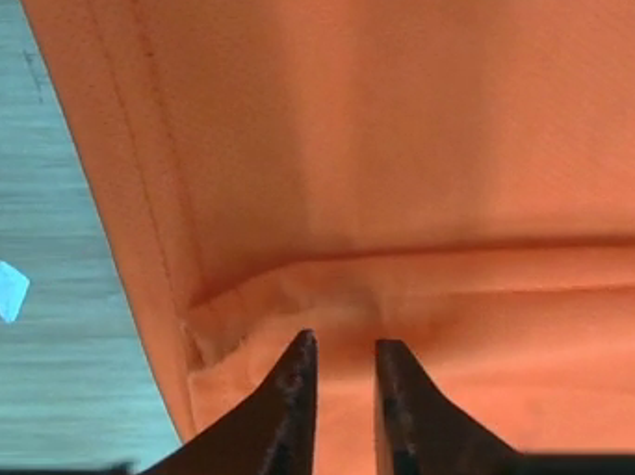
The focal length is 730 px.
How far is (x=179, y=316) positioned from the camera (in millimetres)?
160

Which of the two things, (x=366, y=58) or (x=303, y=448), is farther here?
(x=366, y=58)

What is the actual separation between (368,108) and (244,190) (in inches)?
1.16

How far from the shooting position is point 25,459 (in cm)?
18.9

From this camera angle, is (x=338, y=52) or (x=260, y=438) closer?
(x=260, y=438)

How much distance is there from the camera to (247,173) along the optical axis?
0.470 ft

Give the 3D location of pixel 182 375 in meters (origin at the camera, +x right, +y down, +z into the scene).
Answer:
(-0.031, 0.032, 0.168)

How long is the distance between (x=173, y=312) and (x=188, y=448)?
7.2cm

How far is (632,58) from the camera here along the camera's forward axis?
0.424ft

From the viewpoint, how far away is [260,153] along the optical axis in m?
0.14

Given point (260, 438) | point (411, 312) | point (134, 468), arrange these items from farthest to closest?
point (134, 468) > point (411, 312) > point (260, 438)

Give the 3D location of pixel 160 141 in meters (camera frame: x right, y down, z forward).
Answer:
(-0.029, -0.018, 0.140)

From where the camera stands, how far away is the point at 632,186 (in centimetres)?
14.3

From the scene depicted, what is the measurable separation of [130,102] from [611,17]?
87 millimetres

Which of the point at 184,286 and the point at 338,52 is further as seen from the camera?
the point at 184,286

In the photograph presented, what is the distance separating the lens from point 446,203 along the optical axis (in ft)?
0.48

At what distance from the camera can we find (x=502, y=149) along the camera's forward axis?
140mm

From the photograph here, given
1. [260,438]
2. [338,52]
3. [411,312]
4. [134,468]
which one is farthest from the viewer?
[134,468]

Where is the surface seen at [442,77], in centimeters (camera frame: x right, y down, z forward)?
(2.3, -2.9, 13.2)

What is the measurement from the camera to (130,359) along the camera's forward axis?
0.17m

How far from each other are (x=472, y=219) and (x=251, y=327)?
5.1 centimetres

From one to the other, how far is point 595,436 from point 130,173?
13.1cm

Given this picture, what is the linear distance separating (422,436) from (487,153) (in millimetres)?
67
